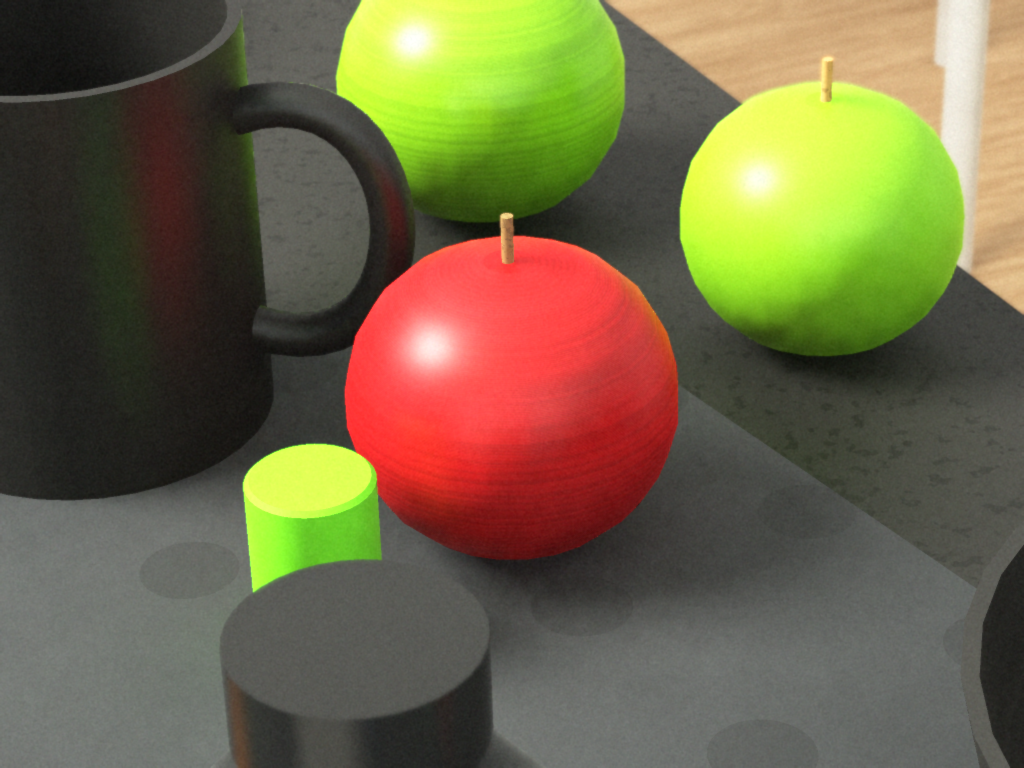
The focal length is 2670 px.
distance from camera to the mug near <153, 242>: 555 mm
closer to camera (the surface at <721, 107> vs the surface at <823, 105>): The surface at <823, 105>
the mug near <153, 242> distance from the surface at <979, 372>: 195 mm
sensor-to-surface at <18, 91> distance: 611 mm
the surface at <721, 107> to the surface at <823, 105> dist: 144 mm
